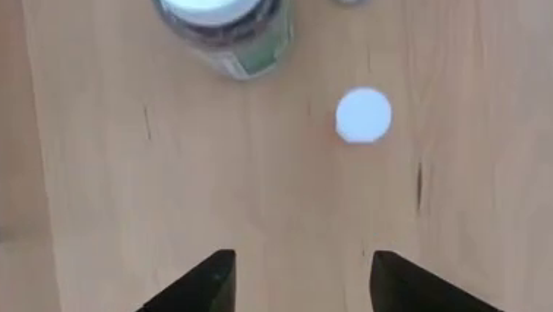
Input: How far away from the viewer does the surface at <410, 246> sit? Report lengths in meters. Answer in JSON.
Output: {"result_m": 0.29}
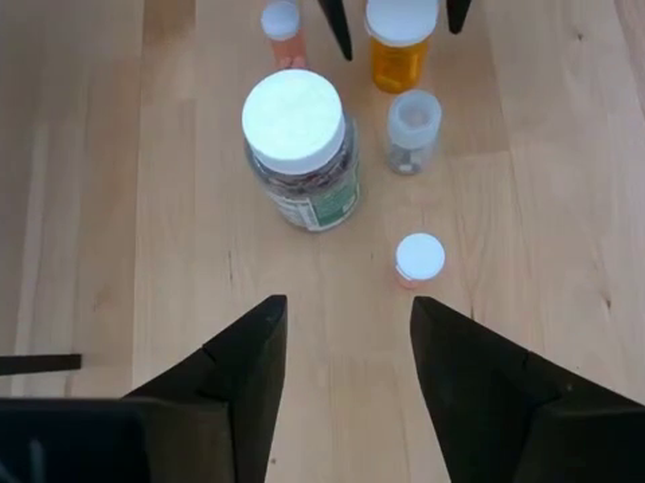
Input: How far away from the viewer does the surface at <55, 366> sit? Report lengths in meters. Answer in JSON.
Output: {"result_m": 0.28}
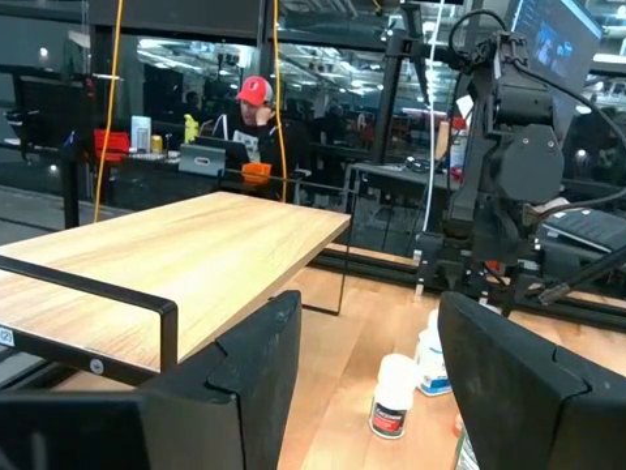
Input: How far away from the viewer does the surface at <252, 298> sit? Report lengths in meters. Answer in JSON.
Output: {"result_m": 0.28}
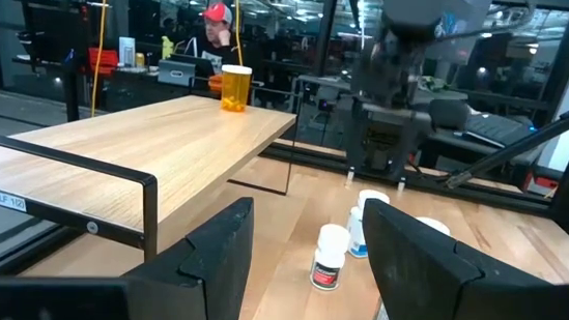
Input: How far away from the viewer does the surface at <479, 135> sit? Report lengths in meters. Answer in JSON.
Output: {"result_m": 0.89}
